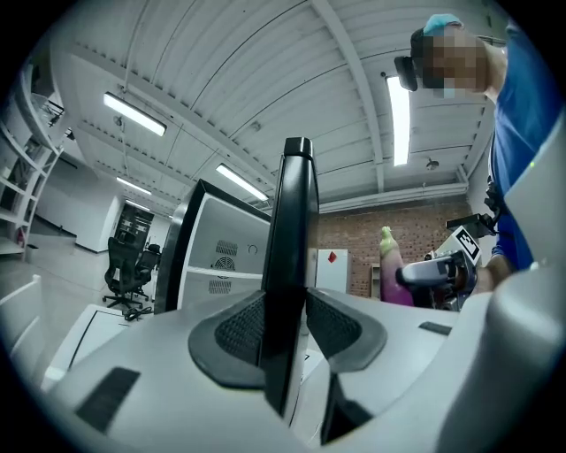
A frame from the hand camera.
Measured in 3D, the distance from point <256, 109> to the eggplant at <389, 264> is 2.03 metres.
The distance between the lens and the white cabinet at <226, 257> is 0.47 metres.
Measured from the camera, point <256, 109> is 1.38 metres away.
